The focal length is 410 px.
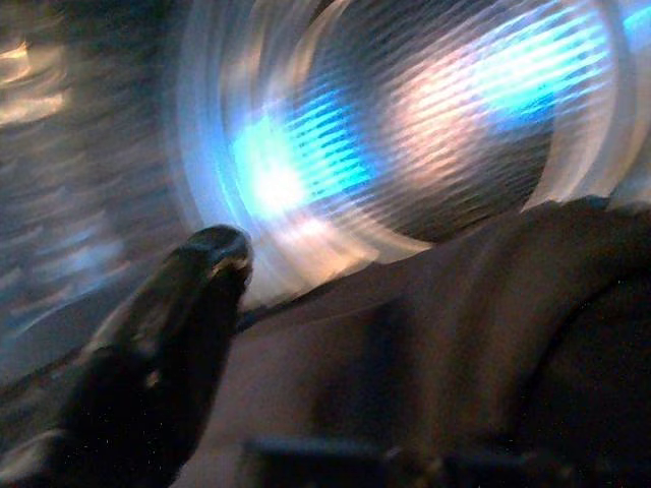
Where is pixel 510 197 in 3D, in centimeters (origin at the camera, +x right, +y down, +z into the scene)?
(18.8, -4.2, 42.0)

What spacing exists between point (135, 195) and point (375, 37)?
0.32 meters

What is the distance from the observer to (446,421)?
0.08m

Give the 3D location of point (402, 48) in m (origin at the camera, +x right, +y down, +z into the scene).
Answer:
(0.083, -0.208, 0.448)

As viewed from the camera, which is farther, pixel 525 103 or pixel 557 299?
pixel 525 103

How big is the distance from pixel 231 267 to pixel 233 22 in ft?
1.54

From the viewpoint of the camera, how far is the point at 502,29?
0.39 m

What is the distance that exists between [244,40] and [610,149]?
0.40 meters

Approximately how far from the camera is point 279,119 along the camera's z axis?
50.1 cm

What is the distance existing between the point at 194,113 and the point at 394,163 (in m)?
0.24

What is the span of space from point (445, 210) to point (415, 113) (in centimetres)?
11.3

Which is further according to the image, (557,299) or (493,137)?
(493,137)

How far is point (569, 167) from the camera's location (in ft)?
1.29

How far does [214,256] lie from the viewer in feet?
0.25

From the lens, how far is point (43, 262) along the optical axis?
367mm

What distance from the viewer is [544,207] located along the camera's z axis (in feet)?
0.35

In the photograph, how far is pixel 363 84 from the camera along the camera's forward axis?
18.82 inches

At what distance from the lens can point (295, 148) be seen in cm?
50.8

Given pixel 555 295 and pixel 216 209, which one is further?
pixel 216 209

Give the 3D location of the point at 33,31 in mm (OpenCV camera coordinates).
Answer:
(-267, -189, 374)
